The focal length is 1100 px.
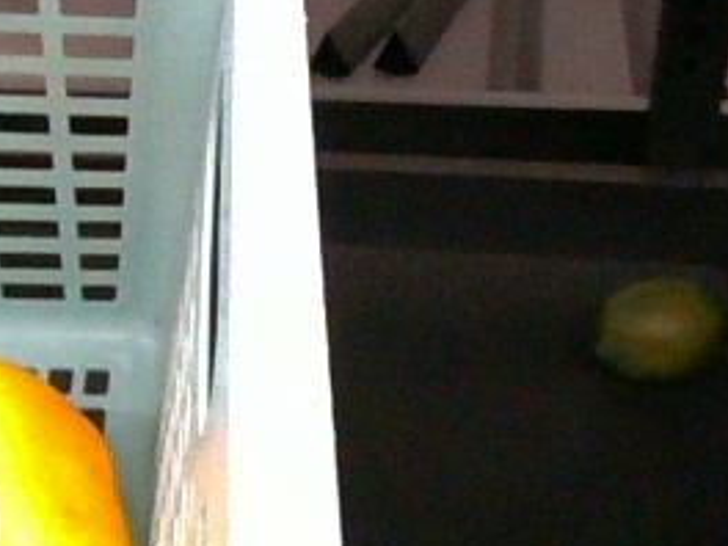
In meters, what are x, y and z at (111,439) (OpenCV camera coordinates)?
(-0.087, 0.058, 0.378)

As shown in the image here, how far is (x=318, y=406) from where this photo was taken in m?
0.183

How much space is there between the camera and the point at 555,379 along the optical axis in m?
0.690

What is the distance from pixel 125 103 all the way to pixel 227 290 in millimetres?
169

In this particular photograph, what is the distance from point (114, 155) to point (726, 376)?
48.8 cm

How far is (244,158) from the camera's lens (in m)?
0.228

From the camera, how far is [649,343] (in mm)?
693

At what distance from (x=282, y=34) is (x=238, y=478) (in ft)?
0.416

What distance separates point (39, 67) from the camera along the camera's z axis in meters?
0.345

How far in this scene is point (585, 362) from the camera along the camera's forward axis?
2.353ft

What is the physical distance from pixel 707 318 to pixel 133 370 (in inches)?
17.21

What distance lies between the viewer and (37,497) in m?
0.305

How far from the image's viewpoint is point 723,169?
84.1 cm

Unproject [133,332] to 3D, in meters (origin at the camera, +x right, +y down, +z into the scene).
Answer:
(-0.086, 0.022, 0.410)

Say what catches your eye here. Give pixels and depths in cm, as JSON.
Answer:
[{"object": "mango", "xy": [28, 533], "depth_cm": 29.7}]
